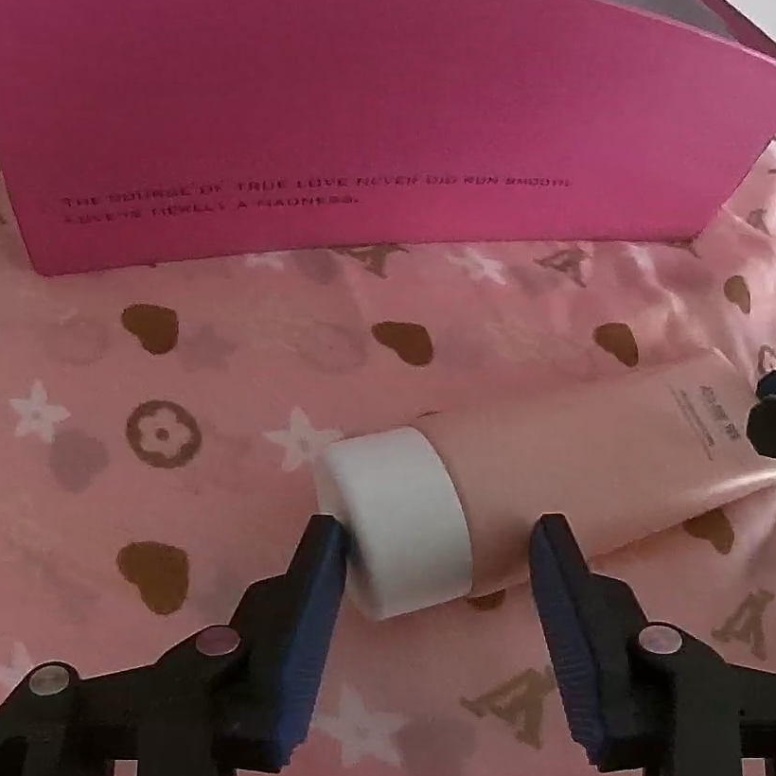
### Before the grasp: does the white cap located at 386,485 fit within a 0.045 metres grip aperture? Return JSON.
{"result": true}

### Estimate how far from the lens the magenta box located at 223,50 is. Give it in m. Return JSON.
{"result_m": 0.124}

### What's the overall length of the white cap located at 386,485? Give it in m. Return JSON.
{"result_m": 0.039}

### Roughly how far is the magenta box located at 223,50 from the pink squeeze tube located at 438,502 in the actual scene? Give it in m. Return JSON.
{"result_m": 0.122}

